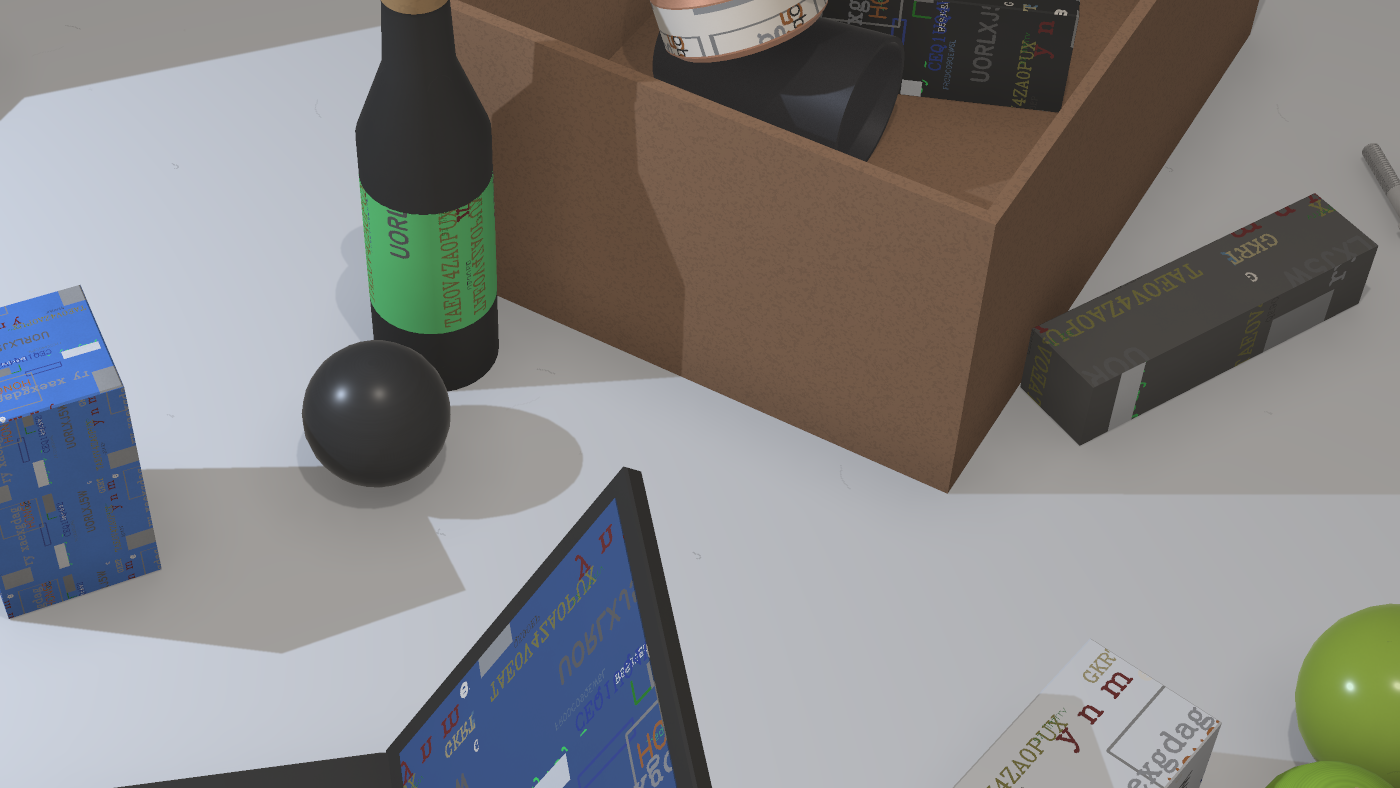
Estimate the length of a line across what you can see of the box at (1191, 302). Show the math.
Physical size ~ 6.0 cm
Opposite edges: (1171, 262), (1226, 370)
Size in pixels = sqrt((1226 - 1171)**2 + (370 - 262)**2) = 121 px
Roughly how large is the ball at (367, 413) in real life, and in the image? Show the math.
Physical size ~ 6.5 cm
Opposite edges: (302, 413), (450, 413)
Size in pixels = 450 - 302 = 148 px
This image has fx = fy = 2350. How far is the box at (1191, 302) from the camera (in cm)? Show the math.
Depth = focal length * physical size / size in pixels = 2350 * 6.0 / 121 = 116.5 cm
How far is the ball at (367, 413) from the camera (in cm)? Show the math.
Depth = focal length * physical size / size in pixels = 2350 * 6.5 / 148 = 103.2 cm
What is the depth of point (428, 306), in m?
1.08
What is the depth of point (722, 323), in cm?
109.2
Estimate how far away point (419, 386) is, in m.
1.04
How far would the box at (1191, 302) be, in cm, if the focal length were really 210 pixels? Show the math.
Depth = focal length * physical size / size in pixels = 210 * 6.0 / 121 = 10.4 cm
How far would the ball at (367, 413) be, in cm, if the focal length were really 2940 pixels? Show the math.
Depth = focal length * physical size / size in pixels = 2940 * 6.5 / 148 = 129.1 cm
